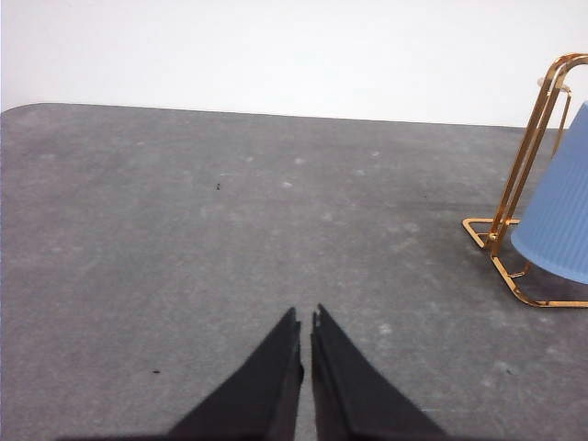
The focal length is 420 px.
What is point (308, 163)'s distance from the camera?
538mm

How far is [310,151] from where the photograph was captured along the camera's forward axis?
0.578 m

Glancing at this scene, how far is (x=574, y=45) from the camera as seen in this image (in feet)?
2.193

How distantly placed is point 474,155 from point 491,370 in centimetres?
40.4

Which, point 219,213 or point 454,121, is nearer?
point 219,213

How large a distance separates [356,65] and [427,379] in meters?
0.540

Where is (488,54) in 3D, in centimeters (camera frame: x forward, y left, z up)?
(67.1, -29.1, 26.4)

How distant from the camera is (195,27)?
63.3cm

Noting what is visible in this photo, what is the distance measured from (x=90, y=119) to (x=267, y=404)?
65.6 centimetres

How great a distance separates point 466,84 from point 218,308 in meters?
0.589

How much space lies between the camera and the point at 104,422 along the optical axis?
220 millimetres

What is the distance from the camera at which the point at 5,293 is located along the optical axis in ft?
0.976

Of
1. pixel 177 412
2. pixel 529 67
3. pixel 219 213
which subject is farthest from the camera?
pixel 529 67

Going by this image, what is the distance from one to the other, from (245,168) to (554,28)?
21.19 inches

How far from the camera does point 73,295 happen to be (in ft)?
0.985

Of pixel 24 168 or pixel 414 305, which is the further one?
pixel 24 168

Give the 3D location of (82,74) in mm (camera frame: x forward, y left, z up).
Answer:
(662, 353, 229)

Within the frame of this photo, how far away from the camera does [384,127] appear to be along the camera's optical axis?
2.283ft

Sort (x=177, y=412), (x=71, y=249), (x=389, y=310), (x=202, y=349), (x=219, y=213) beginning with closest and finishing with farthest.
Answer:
(x=177, y=412) < (x=202, y=349) < (x=389, y=310) < (x=71, y=249) < (x=219, y=213)

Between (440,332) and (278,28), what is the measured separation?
524 mm

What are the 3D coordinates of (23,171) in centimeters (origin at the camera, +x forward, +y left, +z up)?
(46.3, 31.2, 5.4)

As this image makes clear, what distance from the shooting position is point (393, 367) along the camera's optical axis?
26.6 centimetres

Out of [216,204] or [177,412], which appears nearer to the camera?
[177,412]
